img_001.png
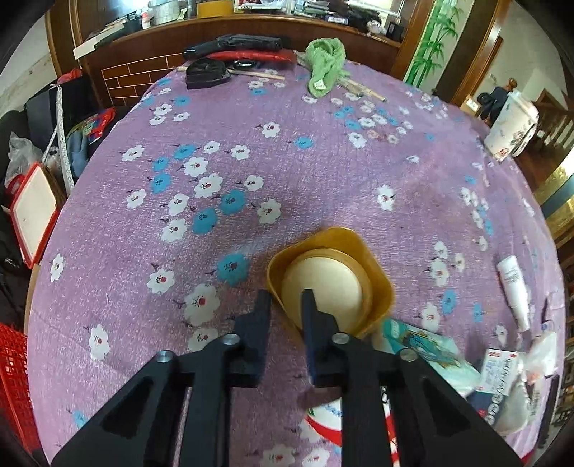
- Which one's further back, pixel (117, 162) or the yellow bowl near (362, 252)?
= pixel (117, 162)
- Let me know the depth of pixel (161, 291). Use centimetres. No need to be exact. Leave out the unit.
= 13
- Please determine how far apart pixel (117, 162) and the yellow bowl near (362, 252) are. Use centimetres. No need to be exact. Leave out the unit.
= 25
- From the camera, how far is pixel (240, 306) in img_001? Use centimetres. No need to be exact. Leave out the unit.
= 13
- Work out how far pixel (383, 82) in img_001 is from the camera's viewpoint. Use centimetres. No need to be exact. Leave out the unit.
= 35
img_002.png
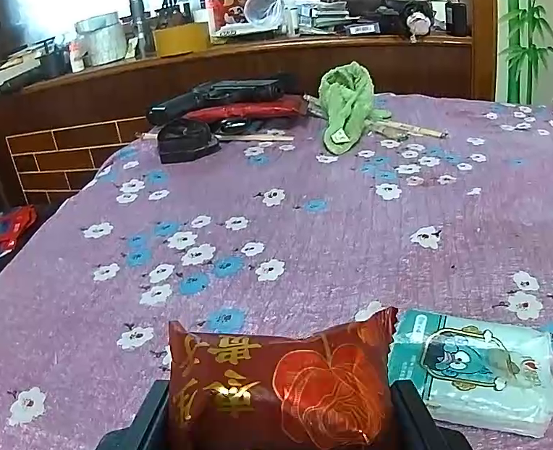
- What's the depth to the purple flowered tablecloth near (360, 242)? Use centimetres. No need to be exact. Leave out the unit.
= 30
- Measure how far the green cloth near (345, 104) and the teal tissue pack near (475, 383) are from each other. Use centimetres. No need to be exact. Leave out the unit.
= 40
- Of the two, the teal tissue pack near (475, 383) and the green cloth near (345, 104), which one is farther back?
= green cloth
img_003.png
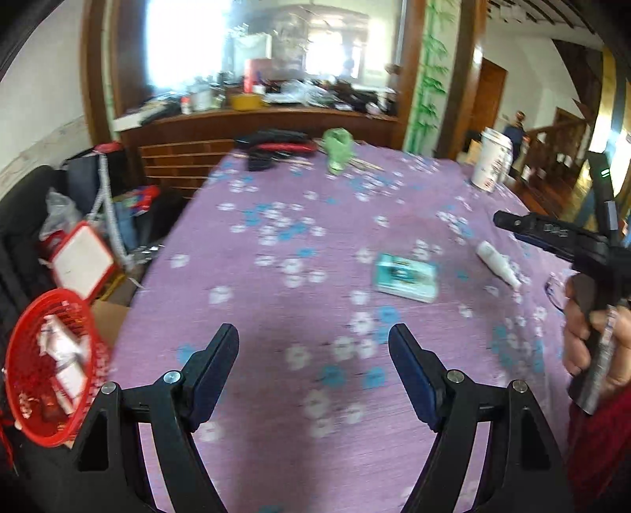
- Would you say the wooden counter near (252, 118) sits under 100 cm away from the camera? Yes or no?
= Yes
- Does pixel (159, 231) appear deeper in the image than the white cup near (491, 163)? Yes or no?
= Yes
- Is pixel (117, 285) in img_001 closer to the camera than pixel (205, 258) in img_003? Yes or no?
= Yes
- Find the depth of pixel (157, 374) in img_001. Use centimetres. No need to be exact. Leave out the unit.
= 5
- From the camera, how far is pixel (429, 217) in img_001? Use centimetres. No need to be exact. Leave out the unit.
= 19
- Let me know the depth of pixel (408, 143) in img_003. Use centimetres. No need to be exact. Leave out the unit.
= 93
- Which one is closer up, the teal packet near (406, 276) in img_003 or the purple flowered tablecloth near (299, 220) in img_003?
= teal packet
